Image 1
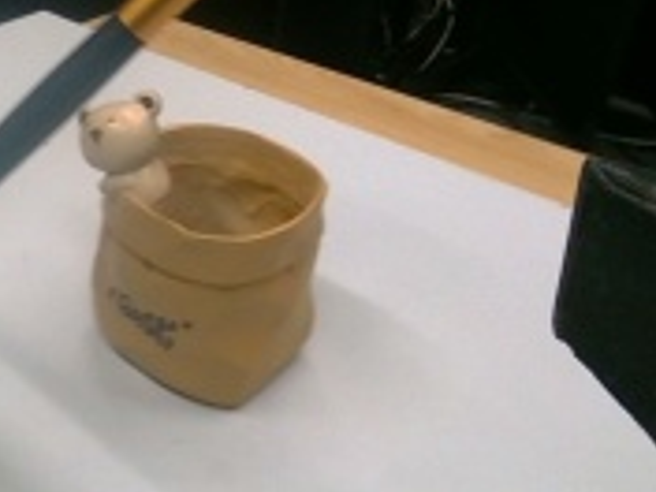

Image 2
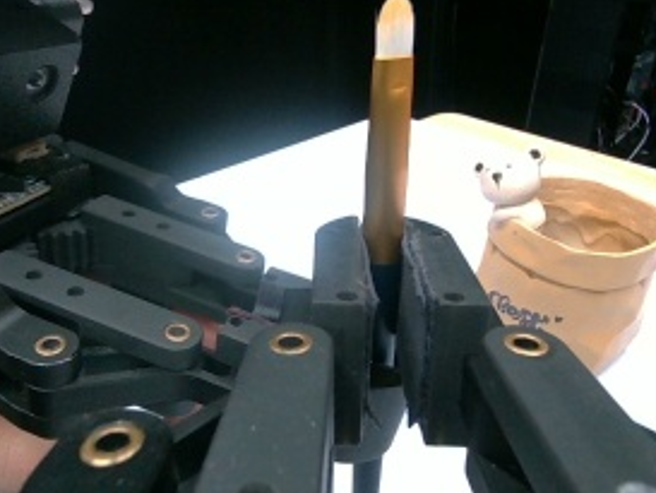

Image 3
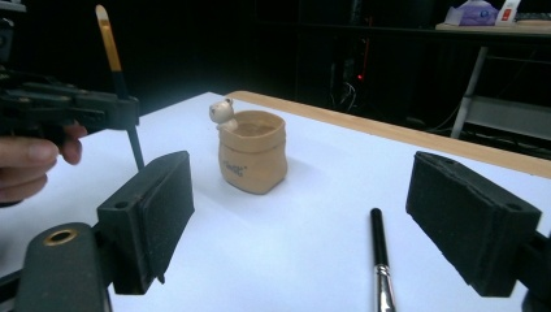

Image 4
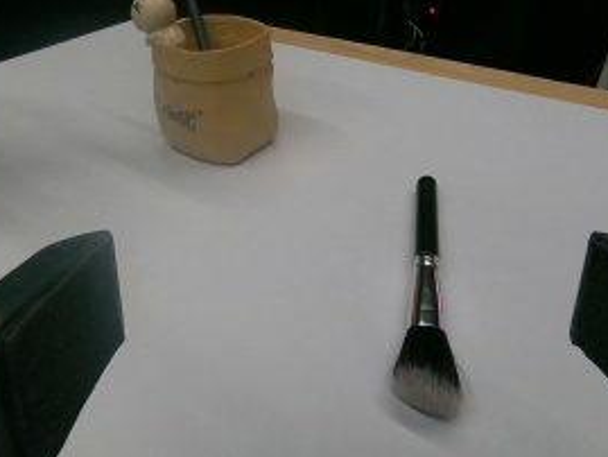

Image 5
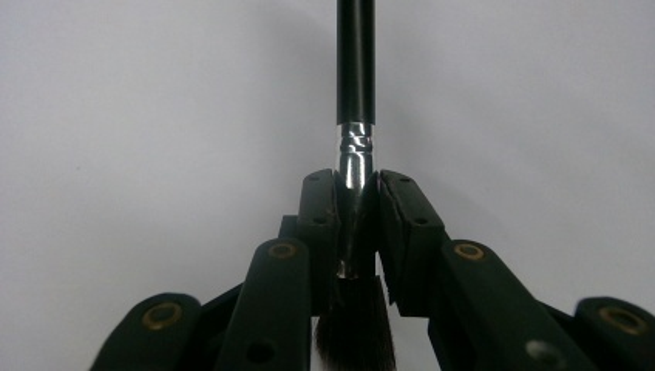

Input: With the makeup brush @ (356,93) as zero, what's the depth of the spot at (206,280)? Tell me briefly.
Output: That's about 6 cm.
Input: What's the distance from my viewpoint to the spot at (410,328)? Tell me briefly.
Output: The camera is 14 cm from the spot at (410,328).
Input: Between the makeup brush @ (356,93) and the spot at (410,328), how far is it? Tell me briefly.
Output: Straight line: 11 cm.
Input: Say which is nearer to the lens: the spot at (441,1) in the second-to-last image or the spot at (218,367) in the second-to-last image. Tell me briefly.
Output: The spot at (218,367) in the second-to-last image is in front.
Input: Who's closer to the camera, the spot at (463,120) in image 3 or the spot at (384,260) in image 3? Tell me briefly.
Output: Looks like the spot at (384,260) in image 3.
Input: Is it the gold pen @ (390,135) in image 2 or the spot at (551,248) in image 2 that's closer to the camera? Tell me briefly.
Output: The gold pen @ (390,135) in image 2 is closer to the camera.
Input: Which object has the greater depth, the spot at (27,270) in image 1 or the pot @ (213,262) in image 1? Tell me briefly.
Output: The farther one is the spot at (27,270) in image 1.
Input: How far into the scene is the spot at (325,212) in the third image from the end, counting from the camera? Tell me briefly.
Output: Looks like 30 cm.
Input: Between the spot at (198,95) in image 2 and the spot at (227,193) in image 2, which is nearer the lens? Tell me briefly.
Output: The spot at (227,193) in image 2 is closer.
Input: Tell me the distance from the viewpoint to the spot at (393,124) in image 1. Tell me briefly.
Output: Roughly 53 cm.
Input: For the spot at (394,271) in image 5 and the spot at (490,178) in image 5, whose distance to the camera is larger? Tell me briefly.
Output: The spot at (490,178) in image 5, it's more distant.
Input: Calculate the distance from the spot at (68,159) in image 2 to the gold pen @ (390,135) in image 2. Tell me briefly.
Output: Straight line: 9 cm.
